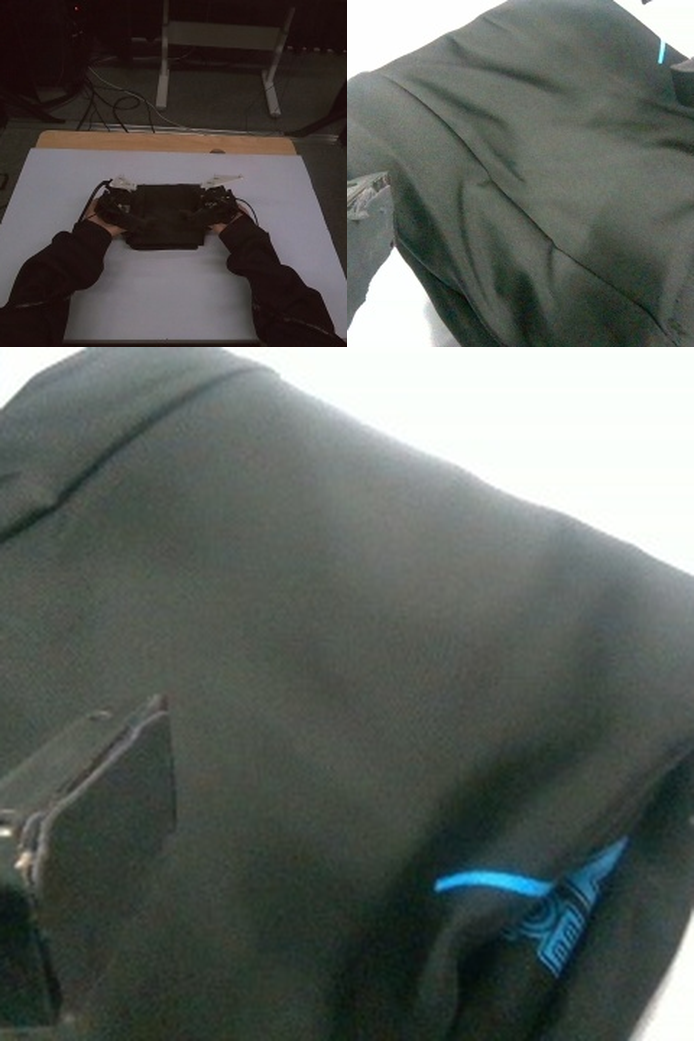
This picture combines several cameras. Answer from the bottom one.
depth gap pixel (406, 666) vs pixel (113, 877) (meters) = 0.068
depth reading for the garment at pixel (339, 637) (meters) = 0.154
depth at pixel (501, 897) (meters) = 0.106
